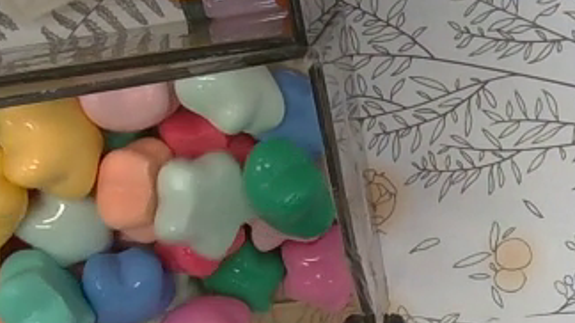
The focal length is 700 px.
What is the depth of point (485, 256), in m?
0.19
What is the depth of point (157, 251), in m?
0.16
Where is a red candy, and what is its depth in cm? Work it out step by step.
Position in the image: (190, 135)
Endpoints: (160, 123), (243, 159)
Size in the image = √((243 − 160)² + (159 − 123)²) = 90 px
Physical size ≈ 1.9 cm
Distance = focal length × physical size ÷ size in the image = 700 × 1.9 ÷ 90 = 14.8 cm
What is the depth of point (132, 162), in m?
0.14
